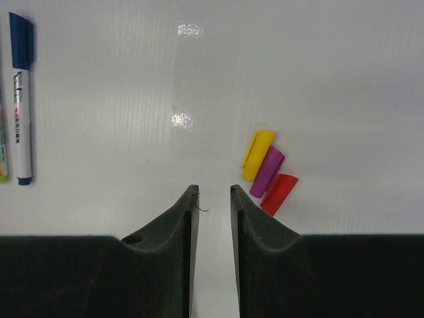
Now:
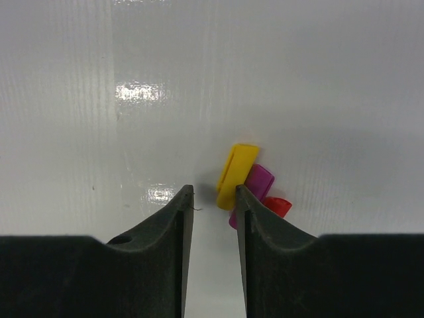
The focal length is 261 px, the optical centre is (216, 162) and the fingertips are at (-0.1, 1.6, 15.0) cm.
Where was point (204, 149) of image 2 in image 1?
[234, 133]
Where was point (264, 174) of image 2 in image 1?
[277, 154]
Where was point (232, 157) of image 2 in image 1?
[255, 140]
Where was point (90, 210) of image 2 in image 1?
[143, 178]
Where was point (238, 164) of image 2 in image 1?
[259, 146]
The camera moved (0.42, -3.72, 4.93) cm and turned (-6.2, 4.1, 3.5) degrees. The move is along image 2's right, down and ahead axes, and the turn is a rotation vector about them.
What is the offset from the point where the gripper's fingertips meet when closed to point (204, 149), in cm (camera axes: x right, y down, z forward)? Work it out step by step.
Same point in image 1: (234, 133)
Lens distortion: small
Corrected for the turn = (234, 133) rotated by (6.2, -4.1, -3.5) degrees = (213, 104)
Shift in y = 104 − 149 = -45 px
Pixels from centre = 104 − 162 = -58 px
Depth = (focal length × move down − pixels from centre × move ahead) / shift = (261 × (-3.72) − (-58) × 4.93) / (-45) = (-970.92 − (-285.94)) / (-45) = -684.98 / (-45) = 15.2 cm
Right of the camera = (x − centre x) × depth / focal length = (204 − 216) × 15.2 / 261 = -0.7 cm
Down from the camera = (y − centre y) × depth / focal length = (149 − 162) × 15.2 / 261 = -0.8 cm
From the fingertips = (right, down, depth) − fingertips = (-0.7, -0.8, 15.2) − (-0.1, 1.6, 15.0) = (-0.6, -2.4, 0.2) cm
Between the fingers? no
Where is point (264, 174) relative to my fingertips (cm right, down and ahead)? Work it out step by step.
Same point in image 1: (277, 154)
Lens distortion: small
Corrected for the turn = (277, 154) rotated by (6.2, -4.1, -3.5) degrees = (257, 123)
Shift in y = 123 − 174 = -51 px
Pixels from centre = 123 − 162 = -39 px
Depth = (focal length × move down − pixels from centre × move ahead) / shift = (261 × (-3.72) − (-39) × 4.93) / (-51) = (-970.92 − (-192.27)) / (-51) = -778.65 / (-51) = 15.3 cm
Right of the camera = (x − centre x) × depth / focal length = (264 − 216) × 15.3 / 261 = 2.8 cm
Down from the camera = (y − centre y) × depth / focal length = (174 − 162) × 15.3 / 261 = 0.7 cm
From the fingertips = (right, down, depth) − fingertips = (2.8, 0.7, 15.3) − (-0.1, 1.6, 15.0) = (2.9, -0.9, 0.3) cm
Between the fingers? maybe
